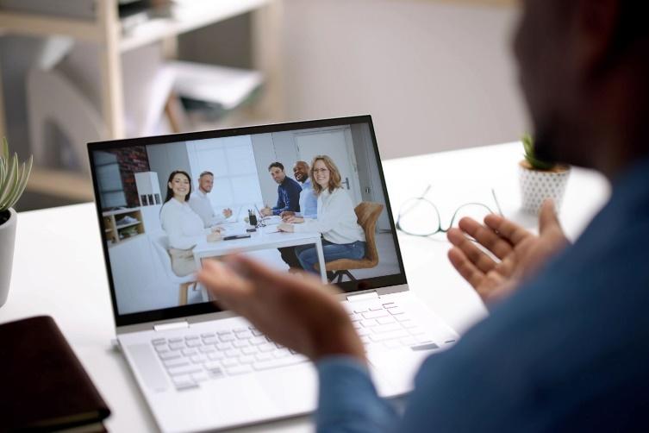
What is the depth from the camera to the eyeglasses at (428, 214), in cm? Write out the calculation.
Edge pixels: (395, 223), (495, 191)
Physical span across the view: about 15.5 cm
Span in pixels = sqrt((495 - 395)^2 + (223 - 191)^2) = 105 px
Focal length: about 1300 px
Depth = focal length * physical span / span in pixels = 1300 * 15.5 / 105 = 191.9 cm
